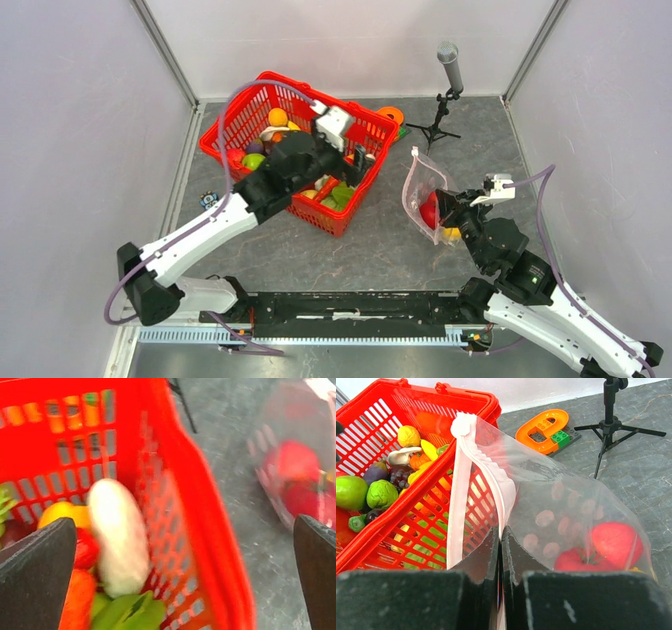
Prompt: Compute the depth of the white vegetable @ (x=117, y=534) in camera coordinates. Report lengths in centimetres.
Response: 36.6

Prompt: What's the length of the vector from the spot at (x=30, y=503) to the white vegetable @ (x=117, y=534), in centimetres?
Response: 11.6

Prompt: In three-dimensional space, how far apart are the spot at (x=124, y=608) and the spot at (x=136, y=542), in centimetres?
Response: 6.4

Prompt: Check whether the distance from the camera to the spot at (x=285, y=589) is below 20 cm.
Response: no

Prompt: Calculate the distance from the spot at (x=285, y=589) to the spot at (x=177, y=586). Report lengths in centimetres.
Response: 21.1

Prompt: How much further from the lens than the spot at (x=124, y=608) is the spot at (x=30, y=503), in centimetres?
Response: 6.7

